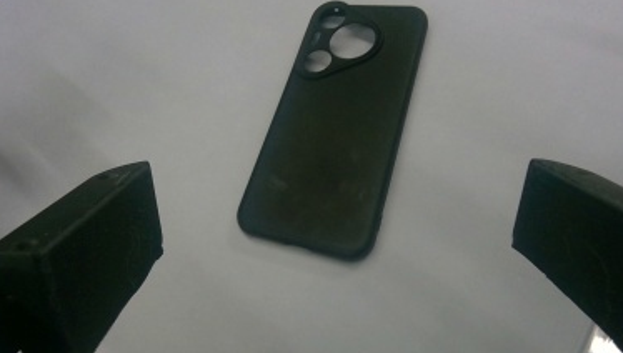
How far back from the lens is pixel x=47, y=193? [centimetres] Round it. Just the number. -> 26
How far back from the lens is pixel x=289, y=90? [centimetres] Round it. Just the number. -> 23
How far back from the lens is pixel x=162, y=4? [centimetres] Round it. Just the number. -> 31
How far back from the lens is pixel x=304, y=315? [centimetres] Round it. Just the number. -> 18
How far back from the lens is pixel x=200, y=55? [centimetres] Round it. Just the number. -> 27
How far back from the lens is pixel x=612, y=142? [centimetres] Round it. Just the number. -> 18
